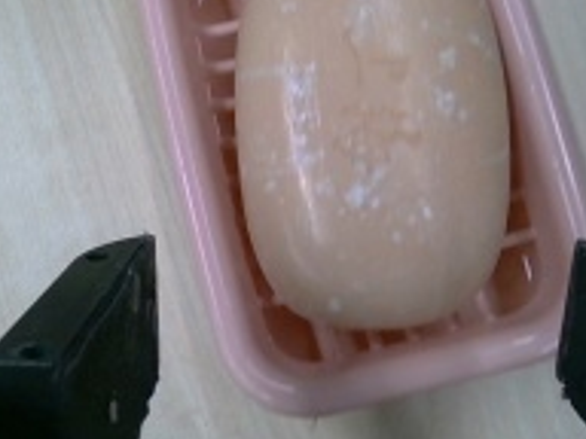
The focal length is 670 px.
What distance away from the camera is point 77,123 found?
0.599ft

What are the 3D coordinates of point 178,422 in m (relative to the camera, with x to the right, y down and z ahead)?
(-0.029, 0.052, 0.170)

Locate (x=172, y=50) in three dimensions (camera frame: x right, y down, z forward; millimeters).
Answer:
(-27, -38, 150)

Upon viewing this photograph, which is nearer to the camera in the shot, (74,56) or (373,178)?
(373,178)

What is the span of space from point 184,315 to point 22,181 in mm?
58

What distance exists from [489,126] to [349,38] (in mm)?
34

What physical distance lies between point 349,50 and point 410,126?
0.020 m

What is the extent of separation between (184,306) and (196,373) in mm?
18

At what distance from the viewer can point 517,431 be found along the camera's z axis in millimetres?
166

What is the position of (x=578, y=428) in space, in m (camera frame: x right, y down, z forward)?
(0.072, 0.053, 0.166)

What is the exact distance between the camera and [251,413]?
0.557ft

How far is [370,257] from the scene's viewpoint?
0.433 feet

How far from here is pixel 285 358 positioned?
140 millimetres

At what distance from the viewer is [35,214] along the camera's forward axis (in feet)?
0.589

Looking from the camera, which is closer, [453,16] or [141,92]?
[453,16]

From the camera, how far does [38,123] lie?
0.601 feet

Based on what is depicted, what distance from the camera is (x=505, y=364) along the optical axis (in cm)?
13.8

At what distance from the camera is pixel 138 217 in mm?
178

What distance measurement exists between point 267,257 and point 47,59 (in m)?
0.094

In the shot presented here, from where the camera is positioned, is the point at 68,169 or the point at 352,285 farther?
the point at 68,169

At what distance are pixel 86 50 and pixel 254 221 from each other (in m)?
0.081
